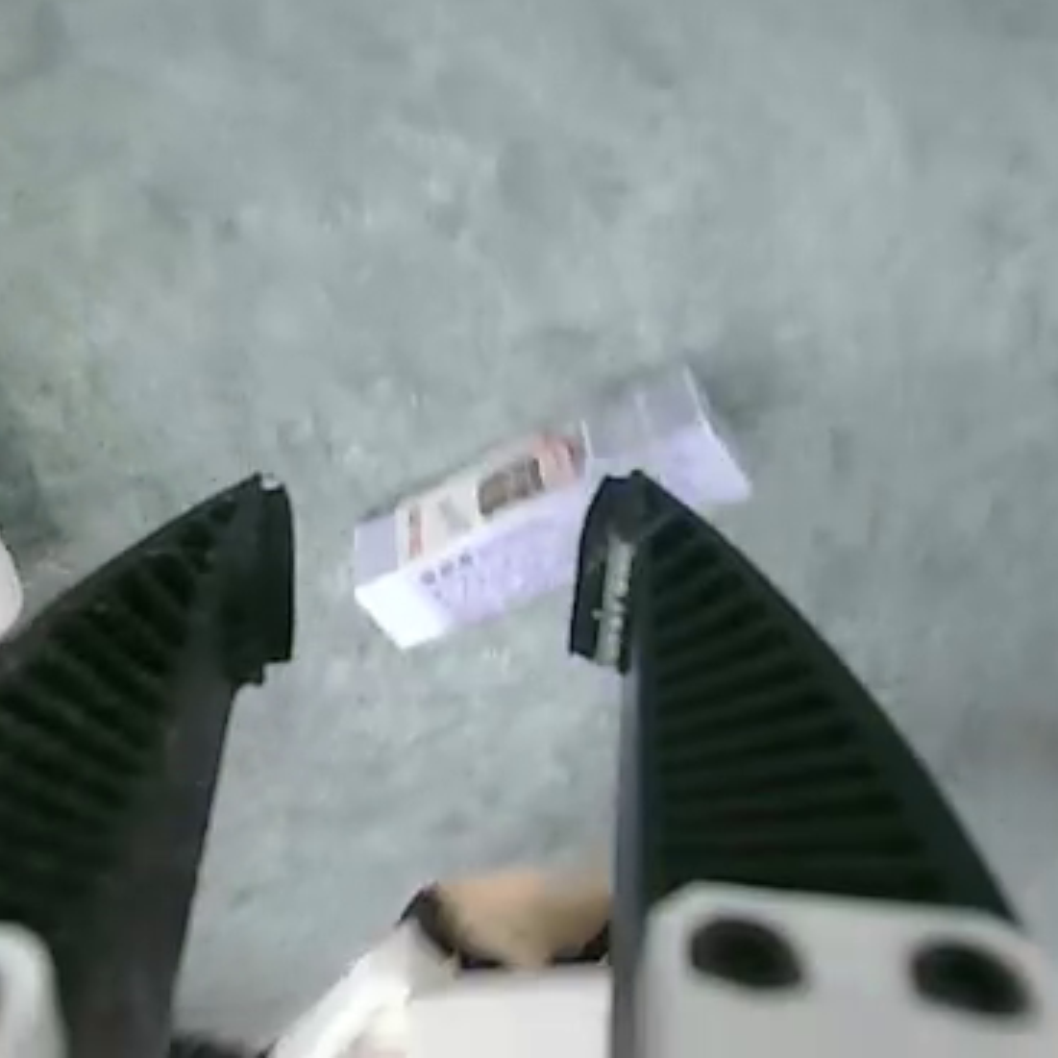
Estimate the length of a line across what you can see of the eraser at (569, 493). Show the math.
Actual size ≈ 6.2 cm
Endpoints: (356, 595), (718, 423)
Size in the image = √((718 − 356)² + (595 − 423)²) = 401 px
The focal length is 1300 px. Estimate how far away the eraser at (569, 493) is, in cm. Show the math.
Distance from the camera = focal length × actual size ÷ size in the image = 1300 × 6.2 ÷ 401 = 20.1 cm
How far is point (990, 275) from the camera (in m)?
0.182
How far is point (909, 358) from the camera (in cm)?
18.9
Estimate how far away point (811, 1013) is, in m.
0.071
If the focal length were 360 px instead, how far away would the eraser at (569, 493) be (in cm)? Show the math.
Distance from the camera = focal length × actual size ÷ size in the image = 360 × 6.2 ÷ 401 = 5.6 cm
